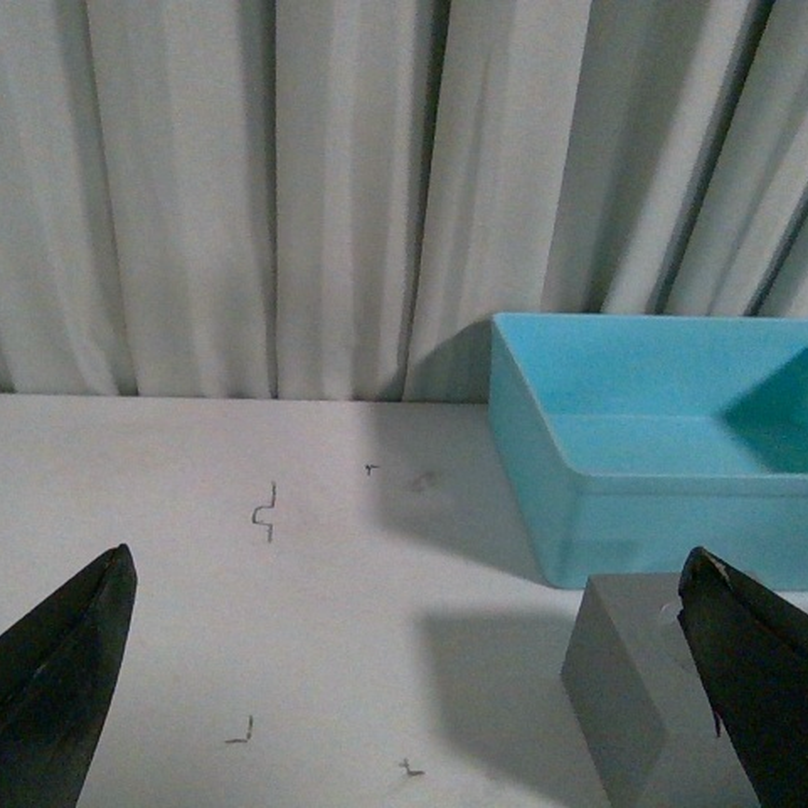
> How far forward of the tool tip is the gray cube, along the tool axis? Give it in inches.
4.9 inches forward.
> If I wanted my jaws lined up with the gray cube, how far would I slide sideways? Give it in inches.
It's 5.0 inches right.
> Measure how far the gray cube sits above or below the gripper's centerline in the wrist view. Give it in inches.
That's 7.4 inches down, gripper frame.
